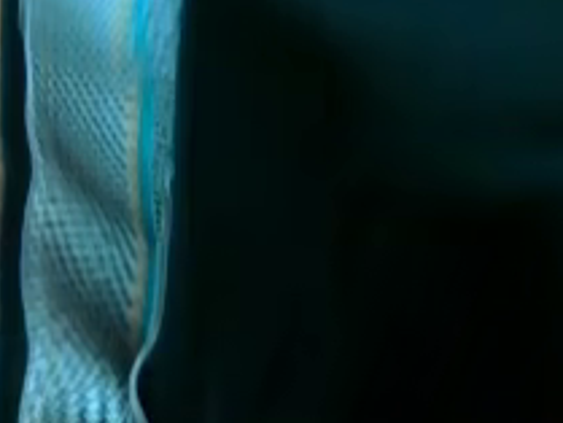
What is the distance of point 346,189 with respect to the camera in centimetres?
21.1

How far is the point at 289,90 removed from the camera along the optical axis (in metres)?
0.195

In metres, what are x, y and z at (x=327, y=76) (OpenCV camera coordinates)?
(0.009, -0.030, 0.196)

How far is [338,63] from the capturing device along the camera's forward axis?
196 mm

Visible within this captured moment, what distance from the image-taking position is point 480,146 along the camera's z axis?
211 millimetres

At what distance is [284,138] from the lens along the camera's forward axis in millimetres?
198

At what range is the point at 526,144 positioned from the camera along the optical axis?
0.698 ft

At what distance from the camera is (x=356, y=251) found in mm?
218

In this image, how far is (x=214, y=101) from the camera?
0.187 meters

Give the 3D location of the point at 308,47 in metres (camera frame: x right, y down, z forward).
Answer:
(0.005, -0.035, 0.192)

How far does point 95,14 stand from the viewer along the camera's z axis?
0.562 ft
